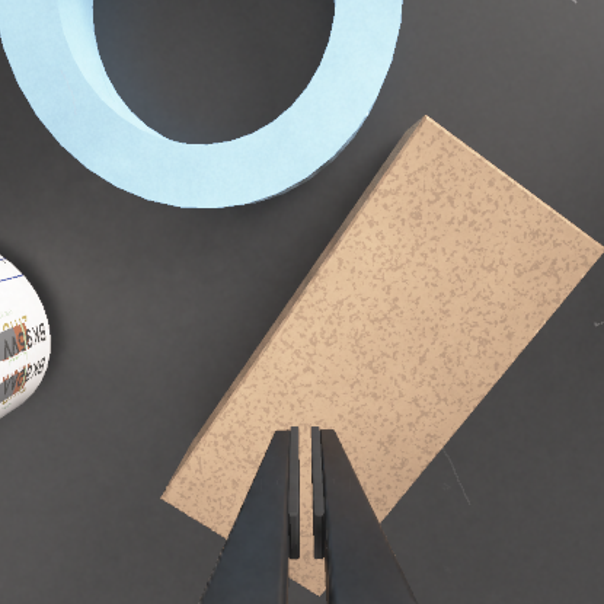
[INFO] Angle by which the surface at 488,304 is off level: 0°
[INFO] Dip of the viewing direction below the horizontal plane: 79°
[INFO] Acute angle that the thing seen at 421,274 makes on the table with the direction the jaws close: 55°
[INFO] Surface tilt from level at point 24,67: 0°
